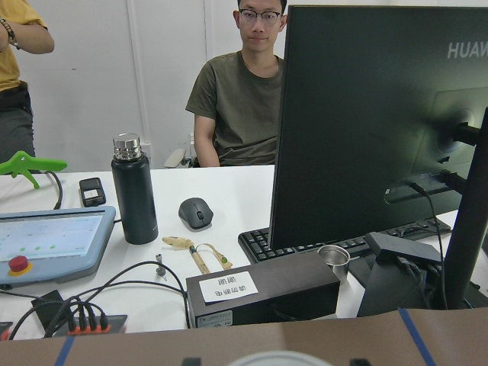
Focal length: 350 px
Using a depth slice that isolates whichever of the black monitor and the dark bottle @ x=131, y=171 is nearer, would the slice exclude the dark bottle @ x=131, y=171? yes
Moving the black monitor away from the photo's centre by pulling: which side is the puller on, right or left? right
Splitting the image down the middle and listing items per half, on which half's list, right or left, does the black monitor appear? right
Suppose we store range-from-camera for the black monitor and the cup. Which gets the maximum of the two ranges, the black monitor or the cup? the cup
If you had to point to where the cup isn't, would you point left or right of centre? left
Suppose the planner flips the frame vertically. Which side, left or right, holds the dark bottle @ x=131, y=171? left
